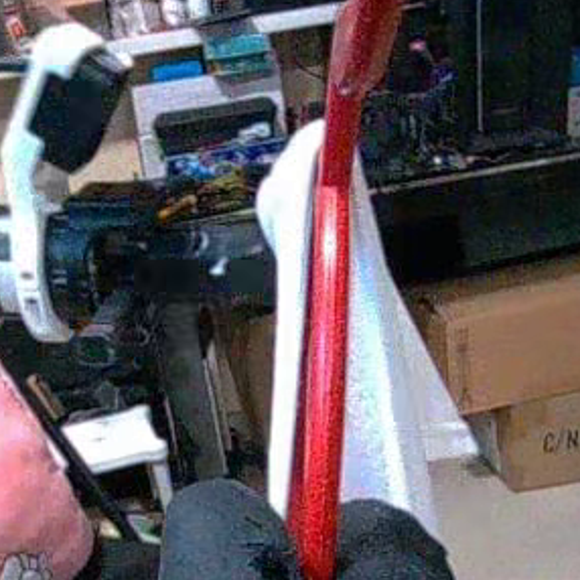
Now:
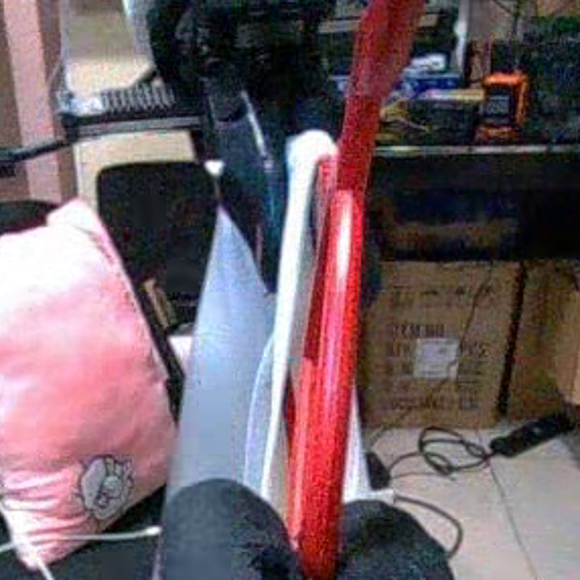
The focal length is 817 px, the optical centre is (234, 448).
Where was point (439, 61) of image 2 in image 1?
[264, 129]
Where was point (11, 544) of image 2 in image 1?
out of view
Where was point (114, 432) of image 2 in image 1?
[24, 527]
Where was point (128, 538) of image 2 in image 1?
out of view
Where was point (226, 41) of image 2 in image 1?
moved
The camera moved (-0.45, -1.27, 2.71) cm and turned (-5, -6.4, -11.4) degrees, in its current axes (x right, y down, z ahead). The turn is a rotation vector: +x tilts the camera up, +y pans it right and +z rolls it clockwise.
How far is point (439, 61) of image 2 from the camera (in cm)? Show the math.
Same point in image 1: (264, 129)
Lens distortion: small
Without the rotation = (264, 129) rotated by (5, 6.4, 11.4) degrees = (432, 61)
Disparity in x = 432 − 439 = -7 px, too small to triangulate
Estimated depth ≈ 155.1 cm
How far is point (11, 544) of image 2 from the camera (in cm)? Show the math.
Same point in image 1: out of view, so can't triangulate
Estimated depth ≈ 90.8 cm
